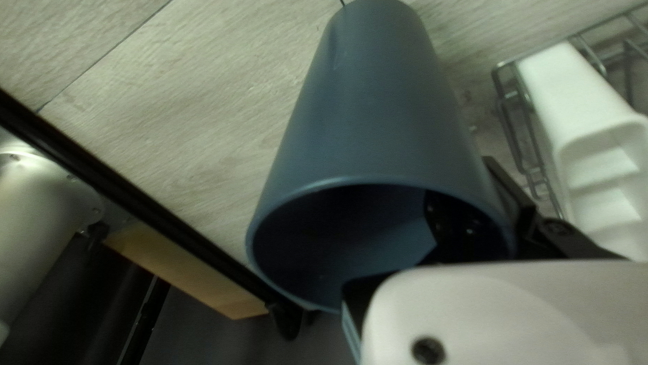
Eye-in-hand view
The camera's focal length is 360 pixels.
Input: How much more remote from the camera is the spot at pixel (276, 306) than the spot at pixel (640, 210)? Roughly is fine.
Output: approx. 327 mm
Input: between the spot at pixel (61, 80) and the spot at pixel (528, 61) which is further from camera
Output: the spot at pixel (61, 80)
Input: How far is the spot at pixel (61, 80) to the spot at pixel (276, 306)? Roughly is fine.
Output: approx. 404 mm
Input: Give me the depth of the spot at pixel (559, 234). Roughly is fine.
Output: approx. 122 mm
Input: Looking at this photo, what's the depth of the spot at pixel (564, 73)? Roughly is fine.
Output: approx. 220 mm
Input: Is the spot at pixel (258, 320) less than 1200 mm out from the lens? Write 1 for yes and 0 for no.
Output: 1
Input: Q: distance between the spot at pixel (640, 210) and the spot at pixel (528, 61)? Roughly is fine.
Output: approx. 120 mm
